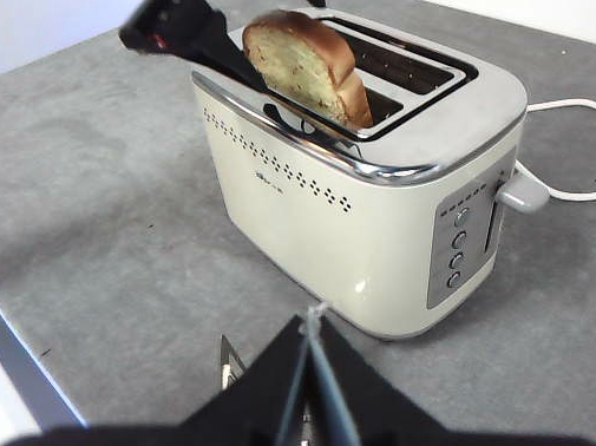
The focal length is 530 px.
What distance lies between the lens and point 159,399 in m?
0.412

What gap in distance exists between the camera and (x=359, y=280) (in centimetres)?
37.5

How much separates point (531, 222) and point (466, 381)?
189mm

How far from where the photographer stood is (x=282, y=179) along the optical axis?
377 mm

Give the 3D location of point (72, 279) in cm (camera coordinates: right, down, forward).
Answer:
(-21.3, 5.3, 51.3)

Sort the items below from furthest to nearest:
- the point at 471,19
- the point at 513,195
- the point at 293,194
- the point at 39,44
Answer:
the point at 39,44, the point at 471,19, the point at 293,194, the point at 513,195

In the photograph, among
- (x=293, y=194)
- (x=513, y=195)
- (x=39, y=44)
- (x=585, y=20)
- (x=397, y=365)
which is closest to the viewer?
(x=513, y=195)

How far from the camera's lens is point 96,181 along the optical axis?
622mm

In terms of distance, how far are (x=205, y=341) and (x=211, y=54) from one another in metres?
0.231

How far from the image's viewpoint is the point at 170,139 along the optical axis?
2.193 feet

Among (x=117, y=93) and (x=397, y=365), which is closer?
(x=397, y=365)

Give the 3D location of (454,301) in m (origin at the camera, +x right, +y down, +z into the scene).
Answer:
(0.122, 0.061, 0.410)

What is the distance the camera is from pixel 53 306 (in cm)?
49.2

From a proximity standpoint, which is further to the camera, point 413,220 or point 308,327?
point 413,220

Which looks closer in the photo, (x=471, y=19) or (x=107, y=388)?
(x=107, y=388)

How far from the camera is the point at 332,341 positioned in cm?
11.2

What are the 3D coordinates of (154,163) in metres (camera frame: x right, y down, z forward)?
(-0.170, -0.071, 0.636)

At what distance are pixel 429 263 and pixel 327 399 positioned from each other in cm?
27.0

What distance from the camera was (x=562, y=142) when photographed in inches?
23.10

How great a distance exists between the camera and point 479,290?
453mm

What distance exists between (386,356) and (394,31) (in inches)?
10.19

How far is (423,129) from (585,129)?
0.376m

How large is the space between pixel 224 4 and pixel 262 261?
0.645 m
